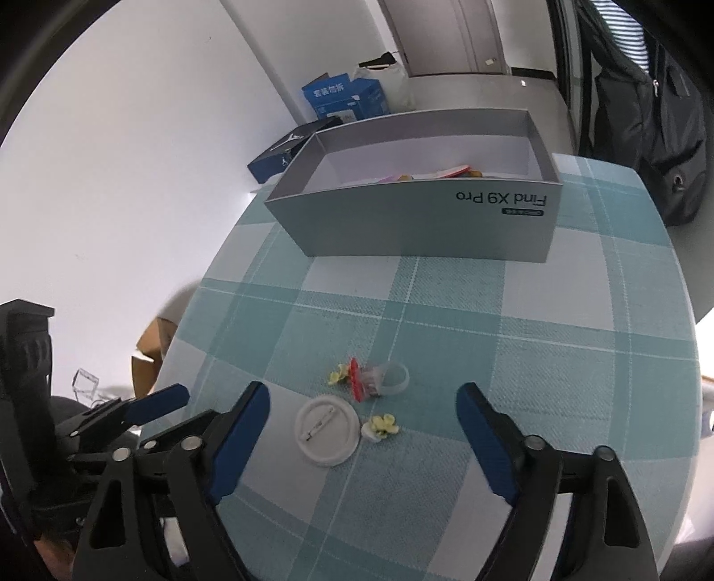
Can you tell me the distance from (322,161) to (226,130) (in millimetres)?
921

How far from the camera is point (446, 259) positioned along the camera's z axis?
172mm

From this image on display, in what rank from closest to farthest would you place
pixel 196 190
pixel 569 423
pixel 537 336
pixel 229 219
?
pixel 569 423, pixel 537 336, pixel 196 190, pixel 229 219

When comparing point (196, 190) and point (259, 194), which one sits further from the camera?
point (196, 190)

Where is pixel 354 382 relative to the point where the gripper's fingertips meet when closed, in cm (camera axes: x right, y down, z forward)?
(-0.7, 0.0, 0.6)

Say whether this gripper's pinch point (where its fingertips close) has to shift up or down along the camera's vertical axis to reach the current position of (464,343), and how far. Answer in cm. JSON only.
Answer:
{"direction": "up", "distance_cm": 1.8}

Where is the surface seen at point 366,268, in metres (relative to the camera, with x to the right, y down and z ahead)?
(0.001, -0.029, 0.191)

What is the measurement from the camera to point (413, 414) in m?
0.135

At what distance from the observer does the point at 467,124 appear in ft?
0.530

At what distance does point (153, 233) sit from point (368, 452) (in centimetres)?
95.0

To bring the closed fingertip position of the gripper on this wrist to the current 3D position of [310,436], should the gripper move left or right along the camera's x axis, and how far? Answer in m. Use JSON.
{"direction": "left", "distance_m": 0.033}

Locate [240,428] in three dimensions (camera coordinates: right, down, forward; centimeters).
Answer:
(-4.3, 4.1, 8.2)

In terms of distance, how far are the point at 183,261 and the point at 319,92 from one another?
95.1 cm

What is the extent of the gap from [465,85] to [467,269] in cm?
197.0

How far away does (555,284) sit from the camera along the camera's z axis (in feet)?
0.446

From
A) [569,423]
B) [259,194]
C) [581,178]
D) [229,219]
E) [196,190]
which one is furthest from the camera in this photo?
[229,219]

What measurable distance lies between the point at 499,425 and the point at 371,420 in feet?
0.236

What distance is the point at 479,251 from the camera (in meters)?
0.157

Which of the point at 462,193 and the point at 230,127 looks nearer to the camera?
the point at 462,193

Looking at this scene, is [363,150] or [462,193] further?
[363,150]

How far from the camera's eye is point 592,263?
0.428ft

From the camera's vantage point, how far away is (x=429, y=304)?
6.35 inches

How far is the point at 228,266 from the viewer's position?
10.10 inches

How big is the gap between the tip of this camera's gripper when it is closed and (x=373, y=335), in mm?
42

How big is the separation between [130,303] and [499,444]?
3.296 feet

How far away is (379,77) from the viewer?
1.003 metres

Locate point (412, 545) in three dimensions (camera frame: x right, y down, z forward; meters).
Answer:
(0.024, 0.117, 0.099)
